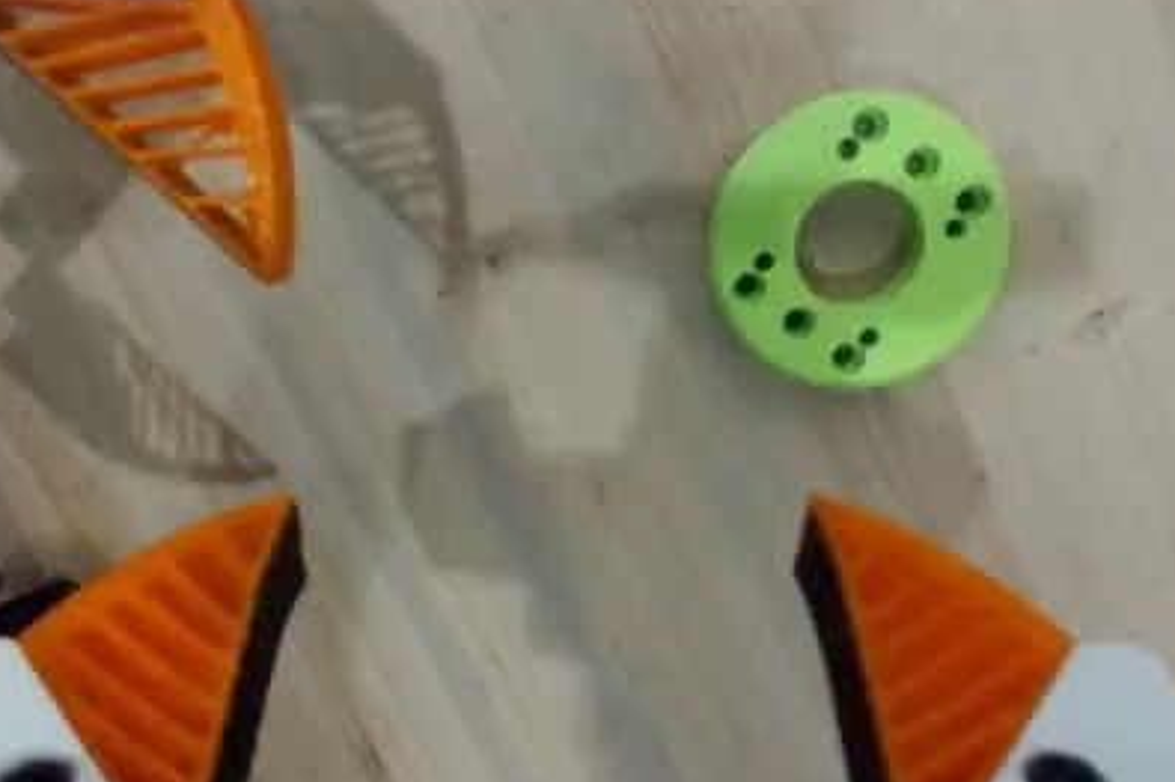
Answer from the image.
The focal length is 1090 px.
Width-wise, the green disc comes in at 0.088 m.
